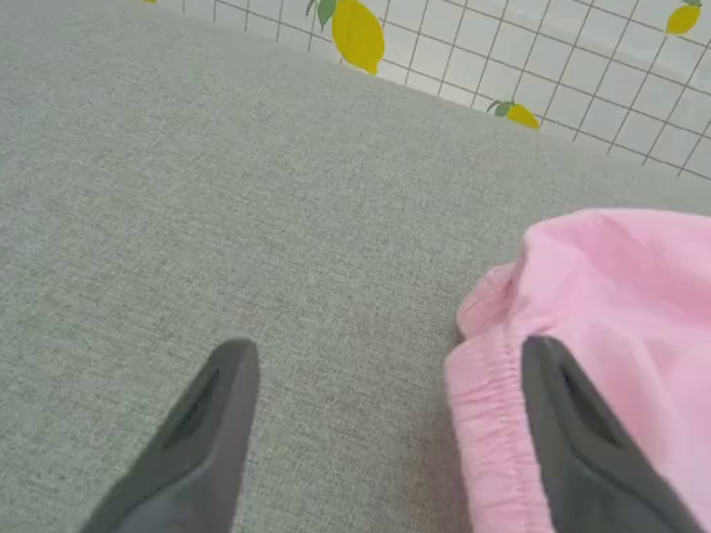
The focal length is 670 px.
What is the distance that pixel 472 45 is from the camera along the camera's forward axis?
830 mm

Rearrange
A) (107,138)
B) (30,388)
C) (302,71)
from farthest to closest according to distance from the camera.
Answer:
(302,71), (107,138), (30,388)

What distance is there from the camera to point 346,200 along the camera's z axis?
0.953ft

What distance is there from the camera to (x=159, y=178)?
10.82 inches

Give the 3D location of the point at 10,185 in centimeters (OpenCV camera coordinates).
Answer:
(-12.9, -3.0, 25.5)

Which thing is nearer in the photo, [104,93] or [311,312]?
[311,312]

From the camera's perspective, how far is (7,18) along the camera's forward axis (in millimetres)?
377

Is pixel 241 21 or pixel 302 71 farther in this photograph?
pixel 241 21

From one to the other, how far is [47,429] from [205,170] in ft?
0.45

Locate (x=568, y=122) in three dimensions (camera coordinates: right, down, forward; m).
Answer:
(0.259, -0.176, 0.836)

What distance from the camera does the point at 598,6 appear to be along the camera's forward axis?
0.77 metres

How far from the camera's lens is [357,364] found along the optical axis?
21.9 centimetres

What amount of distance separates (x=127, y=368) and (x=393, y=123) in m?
0.21

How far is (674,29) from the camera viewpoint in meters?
0.75

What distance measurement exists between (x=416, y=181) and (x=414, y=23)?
584 mm

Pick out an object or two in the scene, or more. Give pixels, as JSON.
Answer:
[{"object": "gathered waistband", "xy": [502, 502]}]

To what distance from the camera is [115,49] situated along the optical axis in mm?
368

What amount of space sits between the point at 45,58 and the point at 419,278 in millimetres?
224
